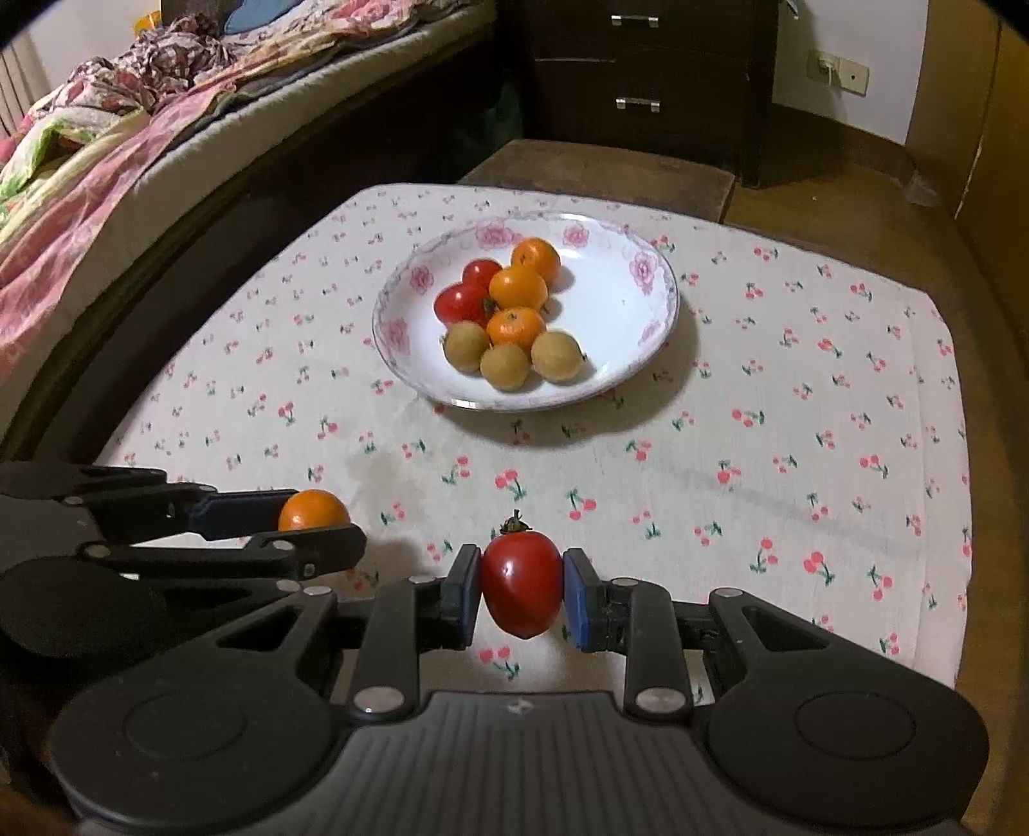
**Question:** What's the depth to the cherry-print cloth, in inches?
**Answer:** 9.1

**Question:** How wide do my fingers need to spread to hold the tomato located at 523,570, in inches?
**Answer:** 1.1

